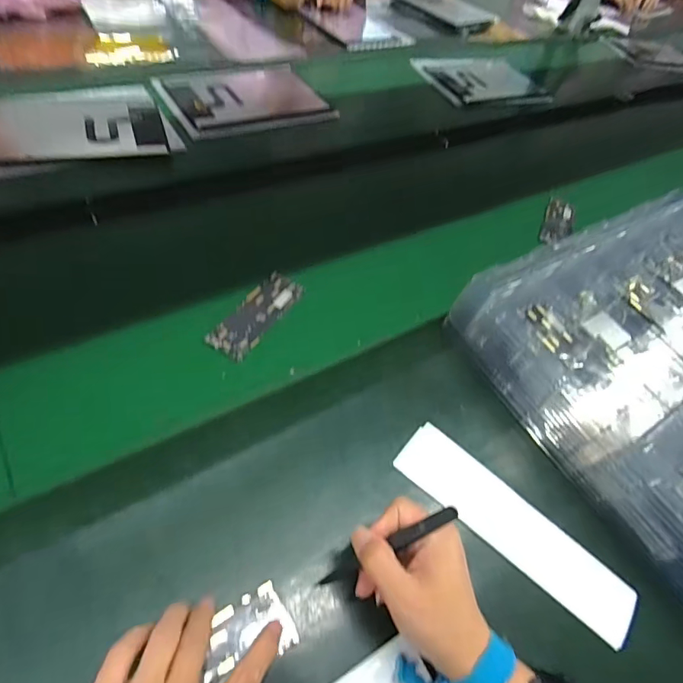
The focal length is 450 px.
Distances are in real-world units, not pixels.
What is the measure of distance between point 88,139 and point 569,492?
2.412 feet

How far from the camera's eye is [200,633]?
28.0 centimetres

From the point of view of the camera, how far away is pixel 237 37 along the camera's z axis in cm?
126.3

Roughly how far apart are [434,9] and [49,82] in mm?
992

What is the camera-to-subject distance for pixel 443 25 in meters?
1.21

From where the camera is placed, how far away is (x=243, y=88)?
0.79 meters

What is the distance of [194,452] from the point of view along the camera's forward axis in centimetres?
37.7

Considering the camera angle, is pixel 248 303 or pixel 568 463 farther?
pixel 248 303

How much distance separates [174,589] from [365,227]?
633mm

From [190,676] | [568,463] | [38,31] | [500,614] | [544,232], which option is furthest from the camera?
[38,31]

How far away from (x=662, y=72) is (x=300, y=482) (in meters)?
1.65

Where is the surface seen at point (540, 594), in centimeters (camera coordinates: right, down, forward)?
(16.0, 20.4, 36.6)

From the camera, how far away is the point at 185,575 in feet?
1.08

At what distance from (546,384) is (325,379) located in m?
0.21

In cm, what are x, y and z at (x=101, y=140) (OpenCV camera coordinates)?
(-33.6, -28.0, 62.7)

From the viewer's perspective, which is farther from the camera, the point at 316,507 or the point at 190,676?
the point at 316,507

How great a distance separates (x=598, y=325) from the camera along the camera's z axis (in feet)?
1.54

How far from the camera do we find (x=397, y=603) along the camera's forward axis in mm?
286

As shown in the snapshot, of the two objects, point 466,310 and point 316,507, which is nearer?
point 316,507

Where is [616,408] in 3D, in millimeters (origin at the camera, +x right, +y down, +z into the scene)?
(238, 58, 395)

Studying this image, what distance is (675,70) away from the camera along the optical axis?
4.334 feet

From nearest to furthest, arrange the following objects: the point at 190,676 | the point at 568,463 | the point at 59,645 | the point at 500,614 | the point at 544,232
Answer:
the point at 190,676
the point at 59,645
the point at 500,614
the point at 568,463
the point at 544,232

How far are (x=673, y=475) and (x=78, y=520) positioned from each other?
47.0 centimetres
